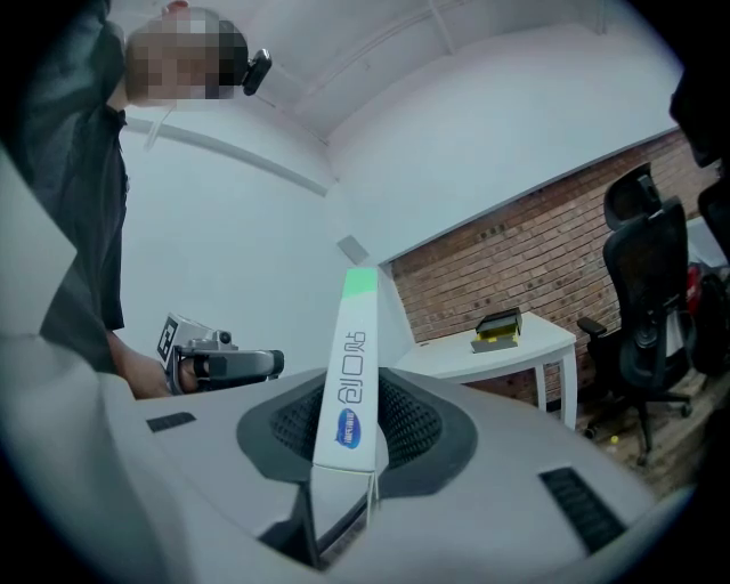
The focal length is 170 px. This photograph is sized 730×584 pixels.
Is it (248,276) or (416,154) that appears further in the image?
(416,154)

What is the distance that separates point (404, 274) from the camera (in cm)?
134.7

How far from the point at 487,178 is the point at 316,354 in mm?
1423

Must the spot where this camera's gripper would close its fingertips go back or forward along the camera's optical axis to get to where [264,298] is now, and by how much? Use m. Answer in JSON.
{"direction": "forward", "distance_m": 0.587}

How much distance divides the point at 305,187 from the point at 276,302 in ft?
3.144

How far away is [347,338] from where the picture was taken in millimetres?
88

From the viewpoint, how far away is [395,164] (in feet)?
3.931

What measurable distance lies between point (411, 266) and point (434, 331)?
0.528 m

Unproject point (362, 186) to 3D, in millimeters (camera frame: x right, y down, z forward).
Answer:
(22, -873, 1384)

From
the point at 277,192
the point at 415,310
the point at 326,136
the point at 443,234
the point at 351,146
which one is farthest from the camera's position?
the point at 326,136

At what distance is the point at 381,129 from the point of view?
4.160 feet

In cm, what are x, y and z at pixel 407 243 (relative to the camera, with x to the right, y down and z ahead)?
(33.9, -29.8, 116.4)

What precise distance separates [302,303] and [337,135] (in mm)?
2003

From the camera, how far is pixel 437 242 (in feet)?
3.873

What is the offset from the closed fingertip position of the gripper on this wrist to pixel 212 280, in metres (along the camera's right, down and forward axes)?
(-0.567, -0.075, 0.444)

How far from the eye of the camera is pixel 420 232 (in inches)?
43.60

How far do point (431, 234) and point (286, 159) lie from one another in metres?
1.200

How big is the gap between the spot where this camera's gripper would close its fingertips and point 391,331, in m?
1.075

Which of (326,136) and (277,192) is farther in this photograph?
(326,136)

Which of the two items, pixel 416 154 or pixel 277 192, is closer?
pixel 277 192

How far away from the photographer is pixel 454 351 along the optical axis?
0.762 meters

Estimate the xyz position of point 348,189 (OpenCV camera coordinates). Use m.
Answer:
(-0.104, -0.891, 1.472)

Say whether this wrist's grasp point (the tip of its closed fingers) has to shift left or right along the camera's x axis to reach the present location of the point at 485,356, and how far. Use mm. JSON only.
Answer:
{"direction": "right", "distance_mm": 505}

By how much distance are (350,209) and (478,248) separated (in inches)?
42.14

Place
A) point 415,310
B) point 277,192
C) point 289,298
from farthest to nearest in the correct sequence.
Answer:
point 415,310 > point 277,192 > point 289,298

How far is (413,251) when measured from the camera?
1297 mm

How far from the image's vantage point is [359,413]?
0.062 meters
